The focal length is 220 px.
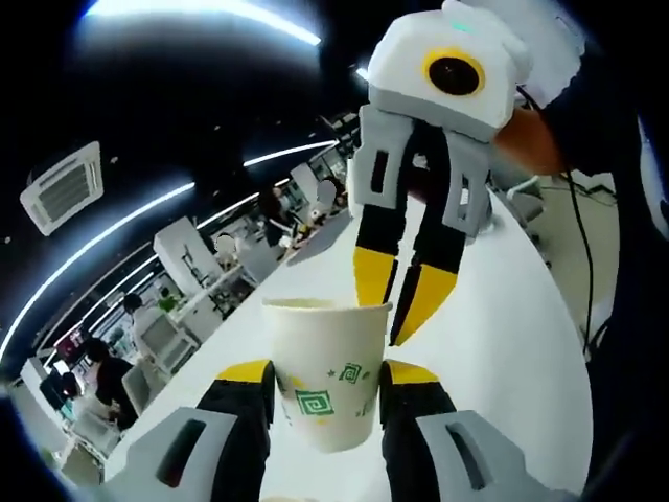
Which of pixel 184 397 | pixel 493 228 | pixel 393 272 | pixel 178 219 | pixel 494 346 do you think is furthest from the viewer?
pixel 178 219

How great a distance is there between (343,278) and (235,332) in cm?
47.7

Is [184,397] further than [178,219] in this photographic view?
No

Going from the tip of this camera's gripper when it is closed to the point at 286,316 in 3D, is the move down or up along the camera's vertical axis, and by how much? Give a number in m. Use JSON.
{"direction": "up", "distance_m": 0.027}

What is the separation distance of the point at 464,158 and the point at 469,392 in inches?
9.59

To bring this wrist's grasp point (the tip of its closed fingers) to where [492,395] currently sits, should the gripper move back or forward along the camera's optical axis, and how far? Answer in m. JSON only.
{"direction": "forward", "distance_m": 0.038}

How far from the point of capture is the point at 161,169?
2.379 m

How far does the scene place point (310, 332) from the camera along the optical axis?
0.090 metres

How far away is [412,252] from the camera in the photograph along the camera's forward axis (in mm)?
562

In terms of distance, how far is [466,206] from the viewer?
0.105 m

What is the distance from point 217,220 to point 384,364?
5.819 m

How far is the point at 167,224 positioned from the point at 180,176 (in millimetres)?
2175

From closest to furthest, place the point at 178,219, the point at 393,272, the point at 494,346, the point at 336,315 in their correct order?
the point at 336,315
the point at 393,272
the point at 494,346
the point at 178,219

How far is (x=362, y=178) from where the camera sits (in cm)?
11.2

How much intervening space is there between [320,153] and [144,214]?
4.582 m

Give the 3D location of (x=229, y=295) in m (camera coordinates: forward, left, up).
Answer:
(3.824, 1.907, -0.630)

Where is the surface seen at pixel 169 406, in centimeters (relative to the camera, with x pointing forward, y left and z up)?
(49.1, 56.2, -50.3)

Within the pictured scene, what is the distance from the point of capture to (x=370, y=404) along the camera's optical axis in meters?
0.099

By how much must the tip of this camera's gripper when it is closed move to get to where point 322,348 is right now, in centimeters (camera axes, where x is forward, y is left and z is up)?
(-3.5, 0.1, 1.3)

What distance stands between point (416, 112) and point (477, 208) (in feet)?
0.207

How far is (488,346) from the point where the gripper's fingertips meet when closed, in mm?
237

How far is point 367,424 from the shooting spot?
99 mm

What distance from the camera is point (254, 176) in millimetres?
5092

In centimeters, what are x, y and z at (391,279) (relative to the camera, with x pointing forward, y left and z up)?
(11.2, -3.1, -0.9)

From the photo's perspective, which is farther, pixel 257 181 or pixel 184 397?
pixel 257 181

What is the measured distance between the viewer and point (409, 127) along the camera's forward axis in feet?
0.340

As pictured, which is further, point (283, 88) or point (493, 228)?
point (283, 88)
